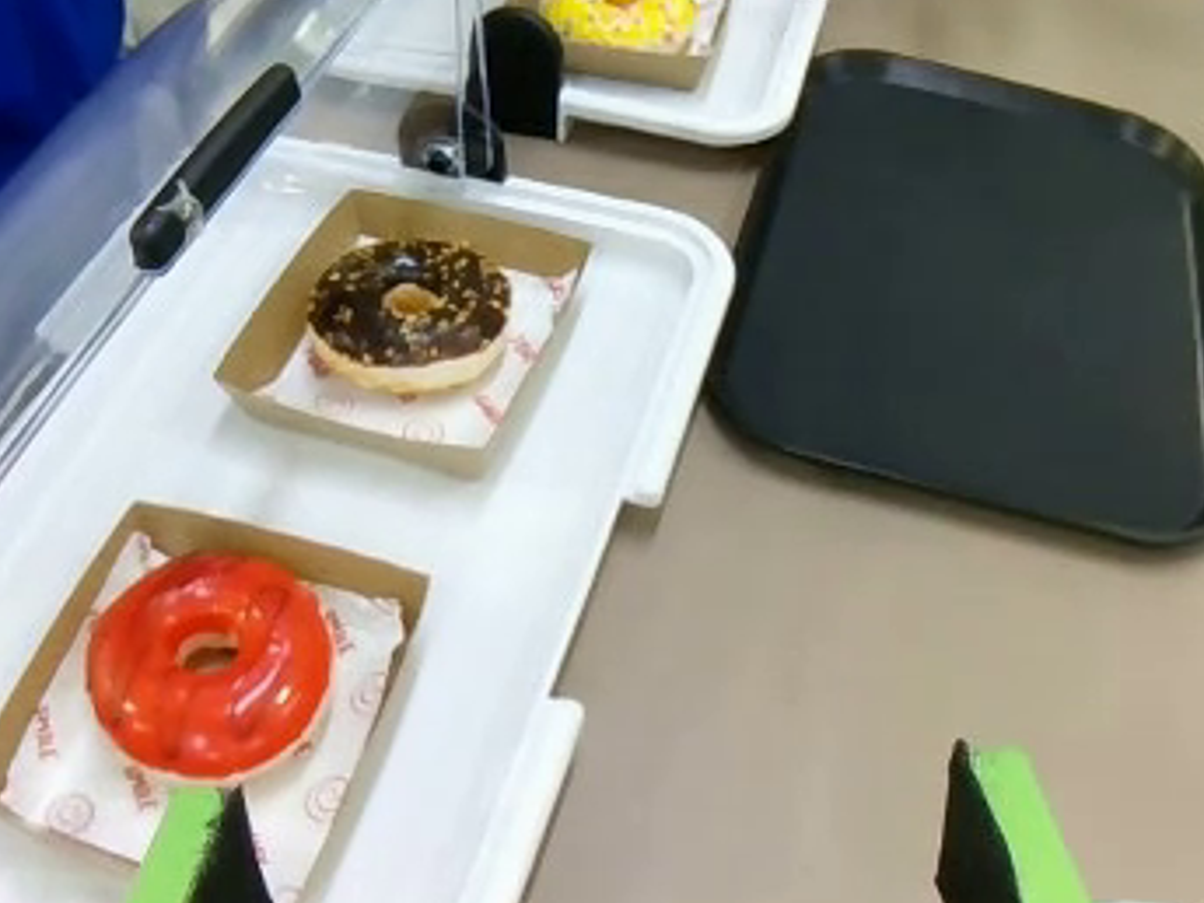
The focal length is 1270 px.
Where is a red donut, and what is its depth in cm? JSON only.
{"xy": [211, 659], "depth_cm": 45.9}
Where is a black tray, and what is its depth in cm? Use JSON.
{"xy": [981, 306], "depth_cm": 62.1}
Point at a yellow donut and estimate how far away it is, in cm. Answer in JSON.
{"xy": [610, 1], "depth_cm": 75.5}
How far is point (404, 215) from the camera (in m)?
0.630
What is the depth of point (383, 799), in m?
0.445
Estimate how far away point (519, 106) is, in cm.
69.8
